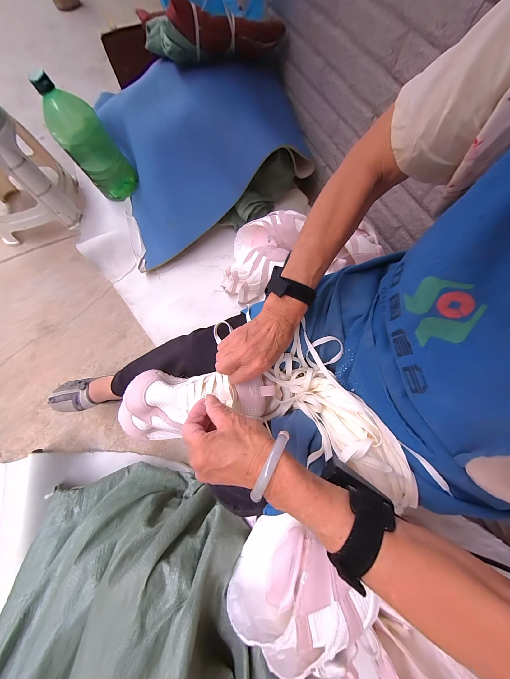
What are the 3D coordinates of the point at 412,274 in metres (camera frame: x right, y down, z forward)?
(0.163, -0.068, 0.241)

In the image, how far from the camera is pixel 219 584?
1.301ft

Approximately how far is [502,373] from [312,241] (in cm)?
22.1

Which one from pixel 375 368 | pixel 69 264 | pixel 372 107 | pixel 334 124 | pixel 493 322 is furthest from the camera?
pixel 69 264

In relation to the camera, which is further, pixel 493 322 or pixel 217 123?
pixel 217 123

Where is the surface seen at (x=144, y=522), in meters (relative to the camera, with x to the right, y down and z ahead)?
(-0.204, 0.338, 0.431)

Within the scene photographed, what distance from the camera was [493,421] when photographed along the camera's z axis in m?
0.19

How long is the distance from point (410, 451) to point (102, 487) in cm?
64.4

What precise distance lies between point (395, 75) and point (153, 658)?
1139mm

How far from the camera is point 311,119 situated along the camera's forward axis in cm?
80.6

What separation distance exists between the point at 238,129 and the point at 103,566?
1422mm

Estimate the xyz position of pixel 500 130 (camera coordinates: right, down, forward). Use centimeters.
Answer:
(18.4, -15.7, 17.6)

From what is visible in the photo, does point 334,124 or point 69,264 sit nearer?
point 334,124

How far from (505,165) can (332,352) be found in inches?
9.77

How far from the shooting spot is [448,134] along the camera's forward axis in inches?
7.77

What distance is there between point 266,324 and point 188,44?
0.98 meters

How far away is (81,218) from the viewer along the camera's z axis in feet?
3.10

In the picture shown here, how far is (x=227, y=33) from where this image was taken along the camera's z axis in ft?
2.29

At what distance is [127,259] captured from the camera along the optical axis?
0.86 metres

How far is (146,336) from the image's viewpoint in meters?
0.77

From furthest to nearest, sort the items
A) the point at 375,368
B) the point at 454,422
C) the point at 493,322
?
1. the point at 375,368
2. the point at 454,422
3. the point at 493,322

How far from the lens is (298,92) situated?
31.73 inches

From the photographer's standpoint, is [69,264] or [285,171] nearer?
[285,171]
